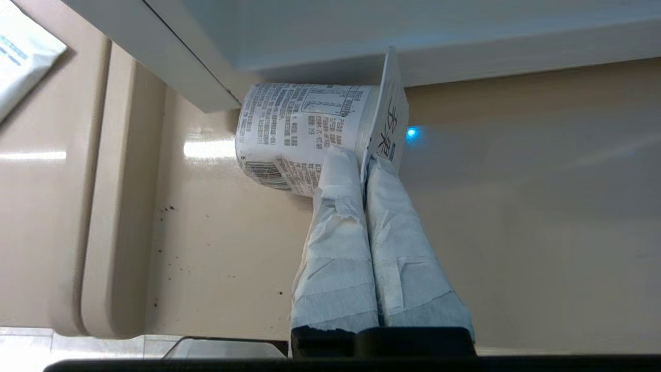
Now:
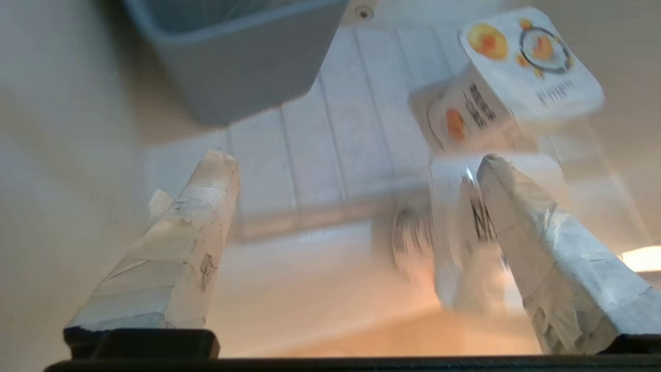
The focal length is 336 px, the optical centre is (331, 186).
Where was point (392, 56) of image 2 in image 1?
out of view
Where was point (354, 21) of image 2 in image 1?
out of view
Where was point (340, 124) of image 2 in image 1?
out of view
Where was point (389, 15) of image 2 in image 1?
out of view
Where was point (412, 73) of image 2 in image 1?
out of view
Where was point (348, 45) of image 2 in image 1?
out of view
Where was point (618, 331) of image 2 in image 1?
on the gripper
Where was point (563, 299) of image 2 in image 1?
on the gripper
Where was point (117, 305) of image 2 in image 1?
on the gripper
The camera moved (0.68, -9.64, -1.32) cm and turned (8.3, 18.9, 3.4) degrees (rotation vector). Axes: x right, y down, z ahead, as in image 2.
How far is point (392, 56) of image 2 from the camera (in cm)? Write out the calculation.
Match in image 1: out of view, so can't triangulate
Depth ≈ 30.7 cm
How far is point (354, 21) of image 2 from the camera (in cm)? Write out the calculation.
Match in image 1: out of view, so can't triangulate
Depth ≈ 31.0 cm
